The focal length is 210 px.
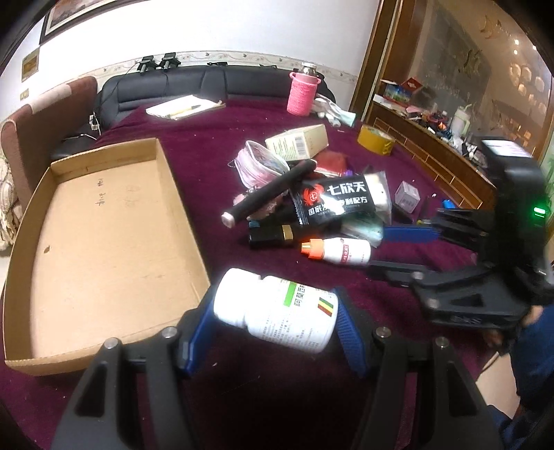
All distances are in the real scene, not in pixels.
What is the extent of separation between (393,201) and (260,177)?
0.252 m

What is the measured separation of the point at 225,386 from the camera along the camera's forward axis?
11.8cm

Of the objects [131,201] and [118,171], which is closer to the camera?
[131,201]

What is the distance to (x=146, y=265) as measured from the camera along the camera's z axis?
166 millimetres

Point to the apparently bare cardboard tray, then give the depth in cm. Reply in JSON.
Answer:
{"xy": [104, 235], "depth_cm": 17.1}

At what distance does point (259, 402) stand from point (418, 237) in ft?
0.637

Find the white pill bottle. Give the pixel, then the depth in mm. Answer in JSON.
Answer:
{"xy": [277, 308], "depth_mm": 91}

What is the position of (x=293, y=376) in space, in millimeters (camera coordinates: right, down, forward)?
(12, 105, 131)

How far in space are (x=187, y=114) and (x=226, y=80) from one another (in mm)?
1041

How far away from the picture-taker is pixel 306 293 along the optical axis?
3.82 inches

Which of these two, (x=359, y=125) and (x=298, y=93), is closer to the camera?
(x=298, y=93)

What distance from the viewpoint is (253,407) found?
110 mm

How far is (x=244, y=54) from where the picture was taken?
1.215m

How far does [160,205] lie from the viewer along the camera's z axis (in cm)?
22.3

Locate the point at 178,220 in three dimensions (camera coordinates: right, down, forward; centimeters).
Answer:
(-9.6, -1.2, 19.2)

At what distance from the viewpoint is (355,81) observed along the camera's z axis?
61.29 inches

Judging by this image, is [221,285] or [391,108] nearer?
[221,285]

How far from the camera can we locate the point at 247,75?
47.67 inches

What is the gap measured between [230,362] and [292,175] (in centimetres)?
19.2
